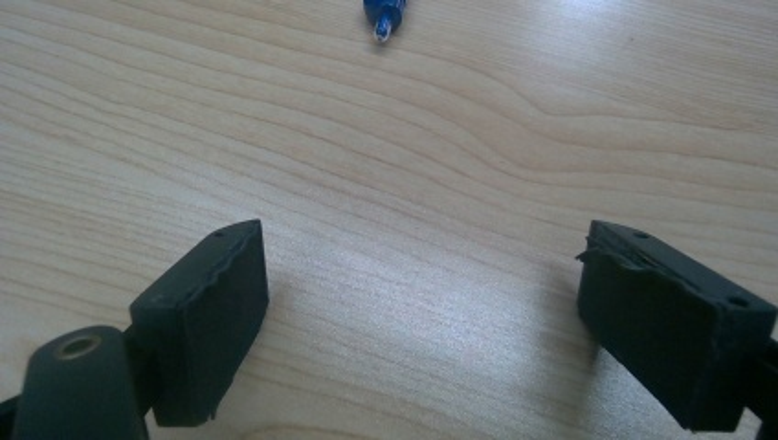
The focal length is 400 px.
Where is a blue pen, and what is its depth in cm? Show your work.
Location: (378, 19)
Opposite edges: (369, 21), (400, 21)
Span in pixels = 400 − 369 = 31 px
True span ≈ 1.2 cm
Distance = focal length × true span / span in pixels = 400 × 1.2 / 31 = 15.5 cm
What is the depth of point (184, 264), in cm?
7.0
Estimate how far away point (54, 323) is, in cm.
10.0
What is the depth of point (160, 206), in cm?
11.7
